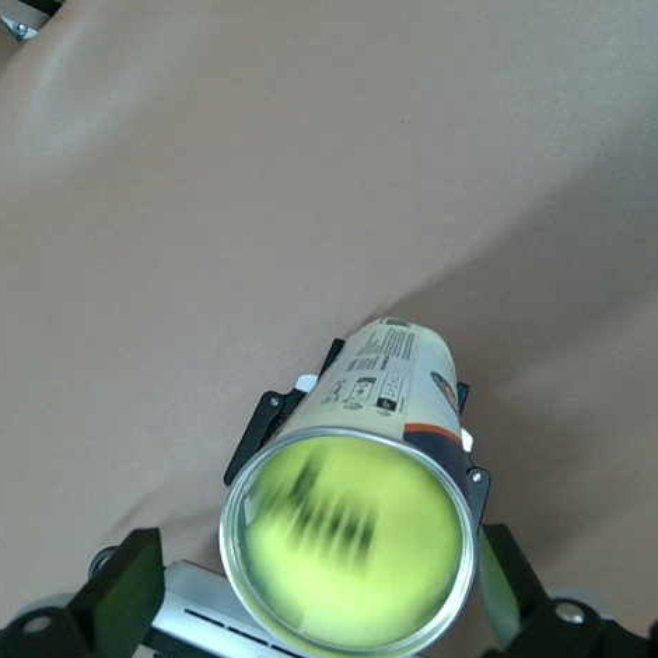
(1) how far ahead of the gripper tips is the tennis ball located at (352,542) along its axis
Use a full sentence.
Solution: The forward distance from the fingertips along the approach axis to the tennis ball located at (352,542) is 0.6 in.
